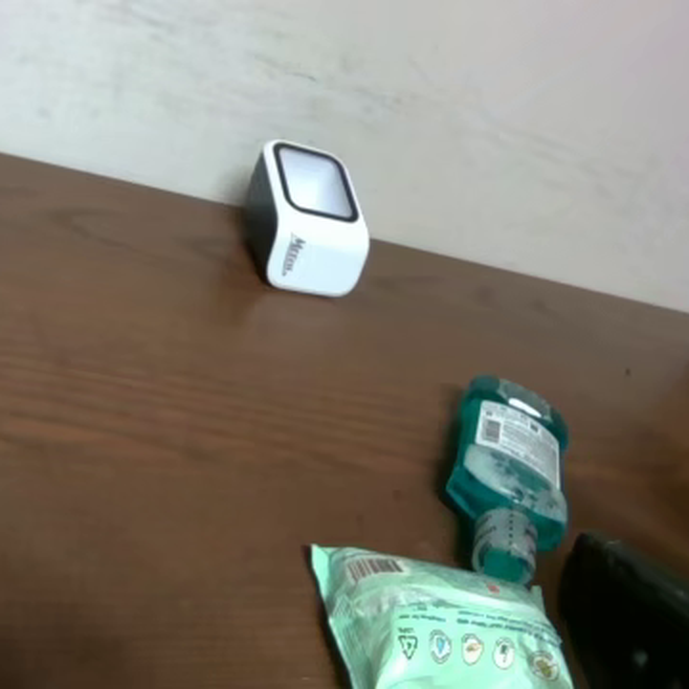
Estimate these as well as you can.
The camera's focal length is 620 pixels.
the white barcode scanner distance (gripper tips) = 41.4 centimeters
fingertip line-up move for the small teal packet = 7.5 centimeters right and 14.9 centimeters down
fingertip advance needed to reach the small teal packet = 11.3 centimeters
